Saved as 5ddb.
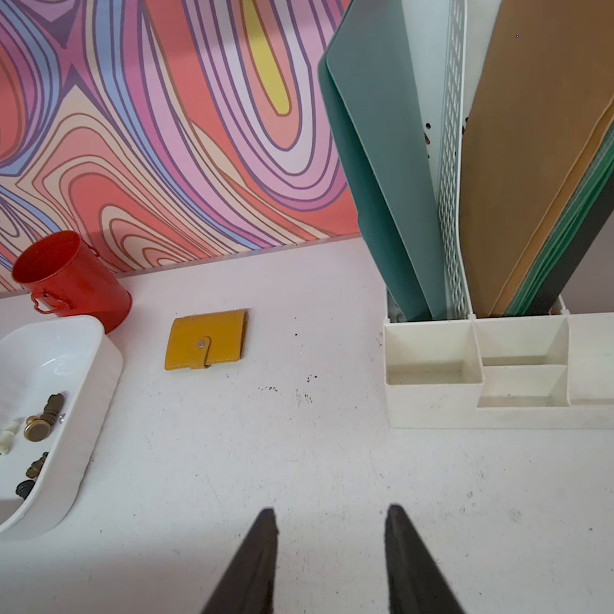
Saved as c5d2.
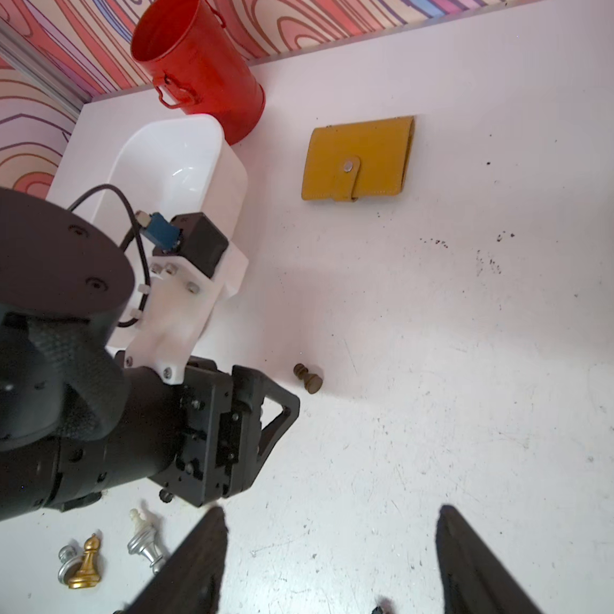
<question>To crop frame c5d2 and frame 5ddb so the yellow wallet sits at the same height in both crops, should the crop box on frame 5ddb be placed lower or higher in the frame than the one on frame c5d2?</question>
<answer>lower</answer>
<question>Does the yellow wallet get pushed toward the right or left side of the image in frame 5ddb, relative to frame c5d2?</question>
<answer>left</answer>
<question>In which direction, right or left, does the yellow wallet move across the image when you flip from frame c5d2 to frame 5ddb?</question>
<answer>left</answer>
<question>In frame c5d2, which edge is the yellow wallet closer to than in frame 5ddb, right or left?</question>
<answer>right</answer>
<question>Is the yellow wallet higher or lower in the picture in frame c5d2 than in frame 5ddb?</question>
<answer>higher</answer>
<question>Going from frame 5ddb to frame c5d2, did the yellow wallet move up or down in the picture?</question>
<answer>up</answer>
